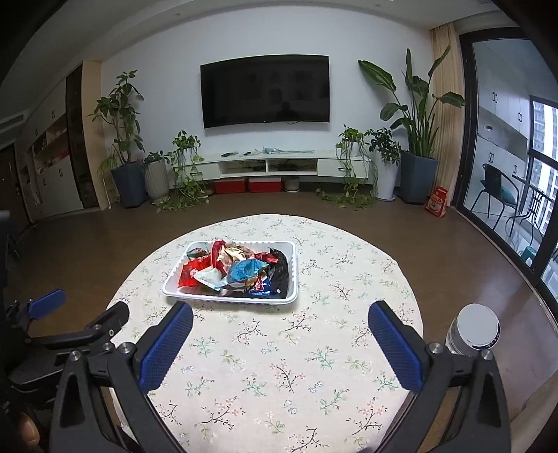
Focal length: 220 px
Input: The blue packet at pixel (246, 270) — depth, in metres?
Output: That's 0.375 metres.
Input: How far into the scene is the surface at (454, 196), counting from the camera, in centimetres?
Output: The camera is 201.8 centimetres from the surface at (454, 196).
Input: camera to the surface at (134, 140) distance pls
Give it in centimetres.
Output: Approximately 187.5 centimetres.
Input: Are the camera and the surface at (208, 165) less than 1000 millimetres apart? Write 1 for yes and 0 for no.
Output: 0
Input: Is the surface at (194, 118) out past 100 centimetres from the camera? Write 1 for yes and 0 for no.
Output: 1
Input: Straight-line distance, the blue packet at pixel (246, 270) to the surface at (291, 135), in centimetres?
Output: That's roughly 208.7 centimetres.
